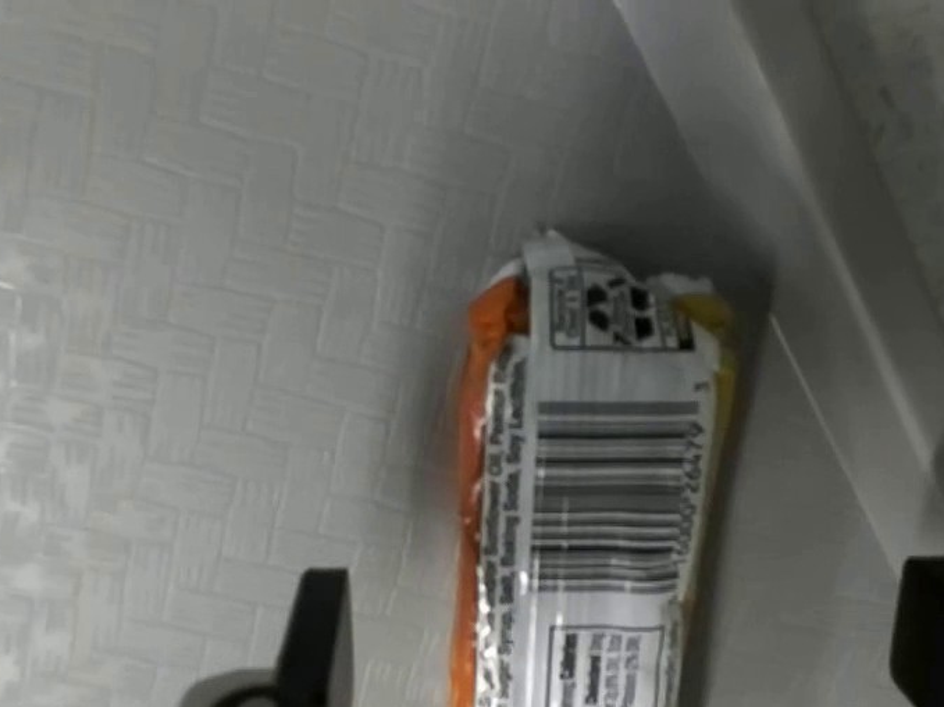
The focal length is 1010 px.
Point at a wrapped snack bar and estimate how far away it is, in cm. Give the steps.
Position in the image: (598, 556)
Endpoints: (460, 519), (702, 555)
Apparent span = √((702 - 460)² + (555 - 519)²) = 245 px
Real span ≈ 4.0 cm
Distance = focal length · real span / apparent span = 1010 · 4.0 / 245 = 16.5 cm
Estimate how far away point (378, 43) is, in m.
0.16
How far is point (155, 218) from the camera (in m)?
0.17
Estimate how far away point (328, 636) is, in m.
0.13
